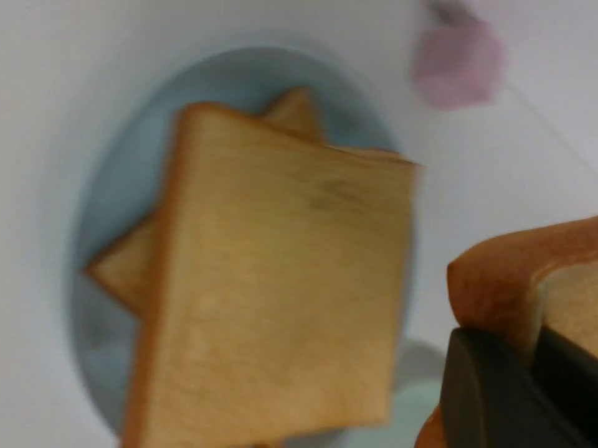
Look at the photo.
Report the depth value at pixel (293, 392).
The z-distance from the camera to pixel (293, 392) is 7.8 in.
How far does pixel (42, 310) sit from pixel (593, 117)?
distance from pixel (593, 117) to pixel (42, 310) is roughly 16.9 in
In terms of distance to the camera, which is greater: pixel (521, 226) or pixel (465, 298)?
Between pixel (521, 226) and pixel (465, 298), the one lying at greater depth is pixel (521, 226).
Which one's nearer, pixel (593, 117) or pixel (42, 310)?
Between pixel (593, 117) and pixel (42, 310), the one that comes first in depth is pixel (42, 310).
